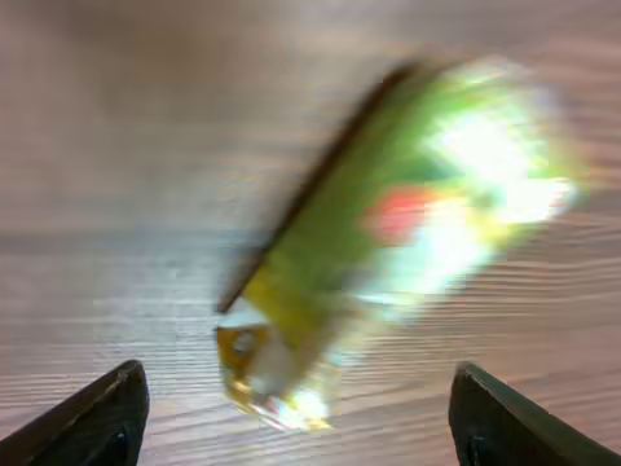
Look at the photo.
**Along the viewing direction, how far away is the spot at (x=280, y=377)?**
I'd estimate 14.2 centimeters.

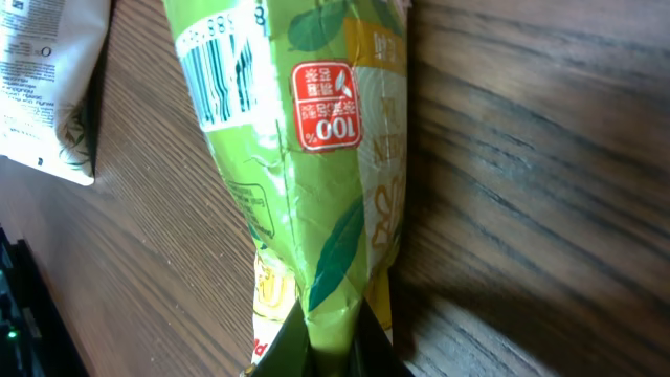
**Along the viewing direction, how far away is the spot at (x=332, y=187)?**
I'd estimate 7.2 centimeters.

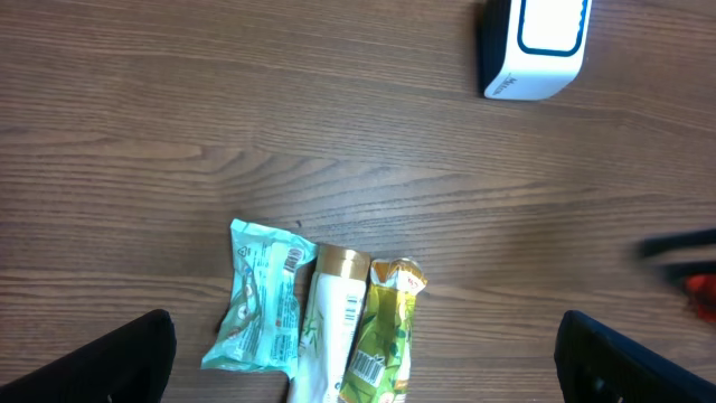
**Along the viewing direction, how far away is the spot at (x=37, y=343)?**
I'd estimate 30.1 centimeters.

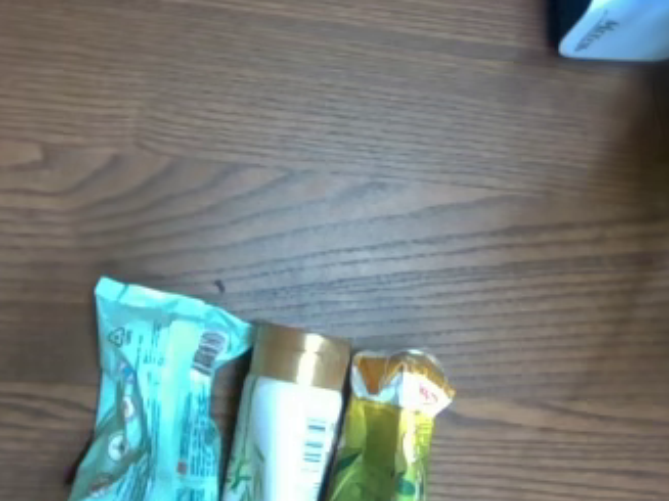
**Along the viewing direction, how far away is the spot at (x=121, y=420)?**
I'd estimate 31.4 centimeters.

